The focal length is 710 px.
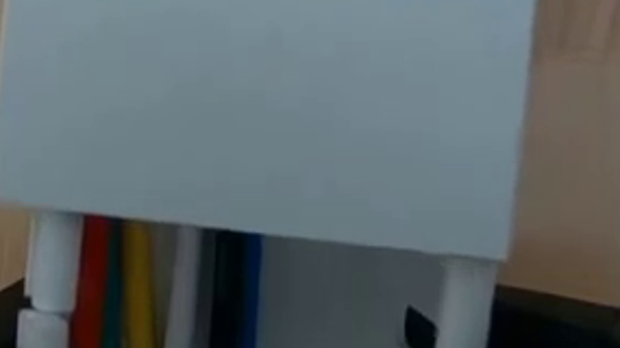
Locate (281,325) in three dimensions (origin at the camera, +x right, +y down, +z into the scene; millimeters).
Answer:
(-5, 24, 111)

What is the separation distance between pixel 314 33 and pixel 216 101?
0.036 ft

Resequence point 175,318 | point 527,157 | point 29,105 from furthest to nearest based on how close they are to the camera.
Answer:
1. point 527,157
2. point 175,318
3. point 29,105

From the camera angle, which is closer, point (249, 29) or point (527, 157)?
point (249, 29)

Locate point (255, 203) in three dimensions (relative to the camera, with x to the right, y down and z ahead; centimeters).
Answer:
(-0.5, 0.3, 6.8)

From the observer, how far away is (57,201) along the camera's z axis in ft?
0.216

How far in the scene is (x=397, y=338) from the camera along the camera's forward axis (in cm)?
10.9

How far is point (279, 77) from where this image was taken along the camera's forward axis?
6.8 centimetres

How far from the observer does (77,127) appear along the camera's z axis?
66 mm

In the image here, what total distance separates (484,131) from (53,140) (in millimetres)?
41

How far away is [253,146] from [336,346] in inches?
2.12

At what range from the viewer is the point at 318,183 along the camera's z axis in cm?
6.9

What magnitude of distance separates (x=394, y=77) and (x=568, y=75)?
5.9 cm

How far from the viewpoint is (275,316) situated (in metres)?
0.111

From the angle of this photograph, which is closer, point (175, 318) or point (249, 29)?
point (249, 29)

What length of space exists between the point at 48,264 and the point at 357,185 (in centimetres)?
3.4

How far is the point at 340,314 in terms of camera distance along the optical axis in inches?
4.39

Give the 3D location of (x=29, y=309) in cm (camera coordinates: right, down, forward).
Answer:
(-3.3, 1.6, 7.9)

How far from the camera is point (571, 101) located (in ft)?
0.389

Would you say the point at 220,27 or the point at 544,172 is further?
the point at 544,172

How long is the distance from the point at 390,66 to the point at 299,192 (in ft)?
0.048

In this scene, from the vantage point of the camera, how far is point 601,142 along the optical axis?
0.119 metres

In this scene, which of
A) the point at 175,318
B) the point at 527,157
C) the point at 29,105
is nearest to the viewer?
the point at 29,105
